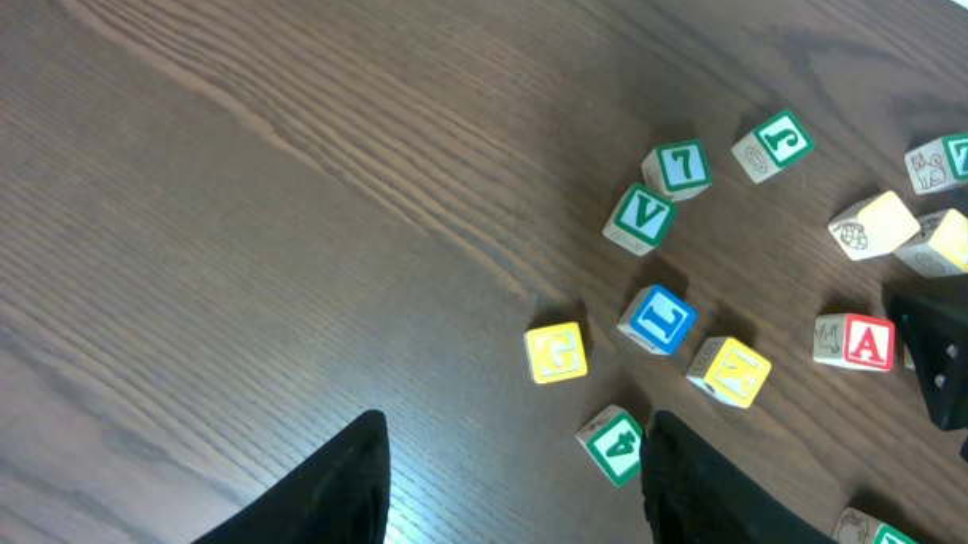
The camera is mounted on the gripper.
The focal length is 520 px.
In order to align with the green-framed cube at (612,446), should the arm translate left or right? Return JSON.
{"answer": "right"}
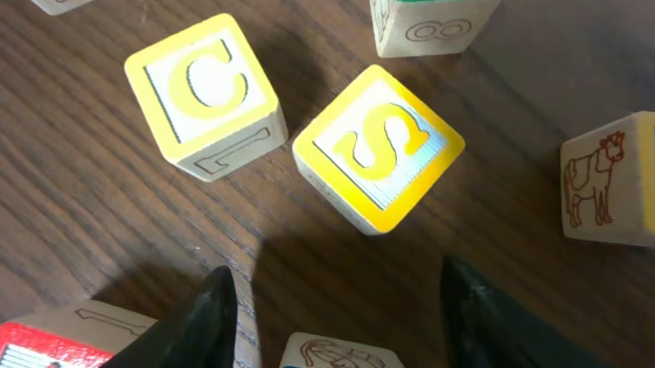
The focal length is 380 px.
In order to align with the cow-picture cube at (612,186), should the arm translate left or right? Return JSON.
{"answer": "right"}
